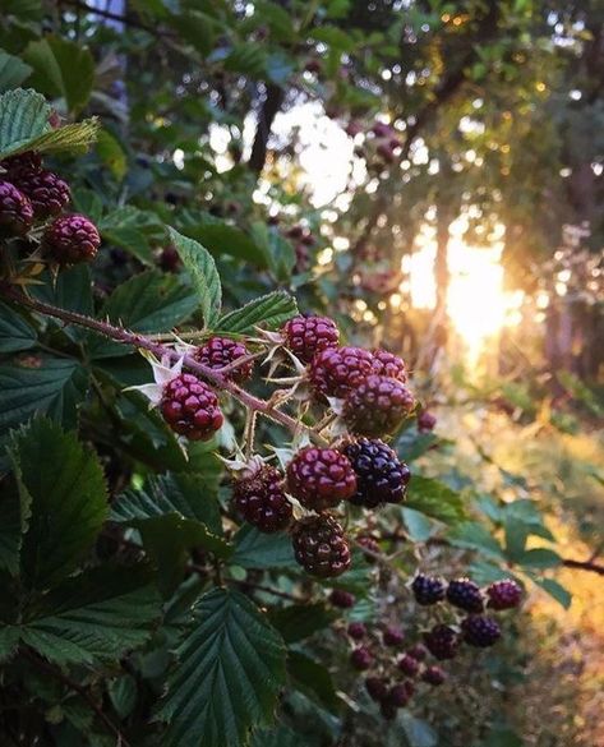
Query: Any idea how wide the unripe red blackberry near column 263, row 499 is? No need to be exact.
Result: 0.02 m
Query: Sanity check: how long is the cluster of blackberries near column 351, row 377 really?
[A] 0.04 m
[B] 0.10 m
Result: A
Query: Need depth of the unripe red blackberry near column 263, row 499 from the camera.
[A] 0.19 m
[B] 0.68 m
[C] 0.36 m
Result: C
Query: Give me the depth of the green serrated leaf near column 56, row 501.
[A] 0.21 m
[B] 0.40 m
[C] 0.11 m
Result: B
